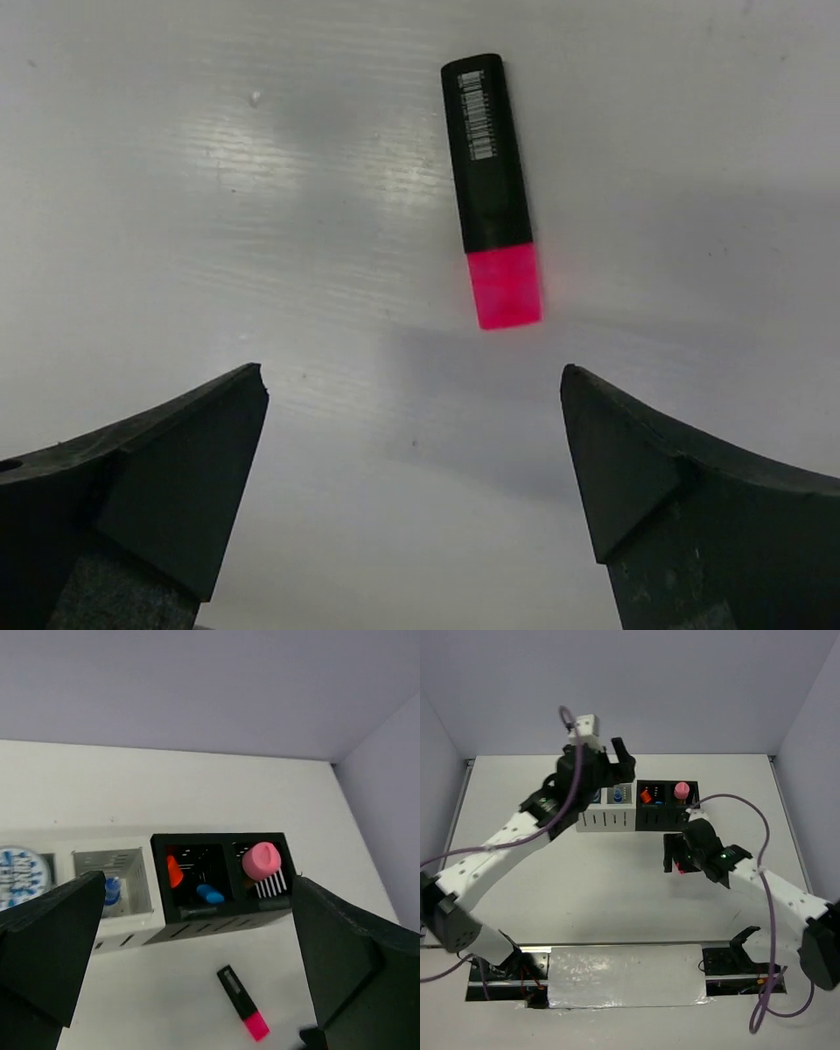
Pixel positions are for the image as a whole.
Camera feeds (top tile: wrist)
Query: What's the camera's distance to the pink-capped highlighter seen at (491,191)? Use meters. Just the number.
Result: 0.196
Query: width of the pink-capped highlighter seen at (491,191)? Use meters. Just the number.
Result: 0.026
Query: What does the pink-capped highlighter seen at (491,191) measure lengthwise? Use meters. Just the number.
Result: 0.104
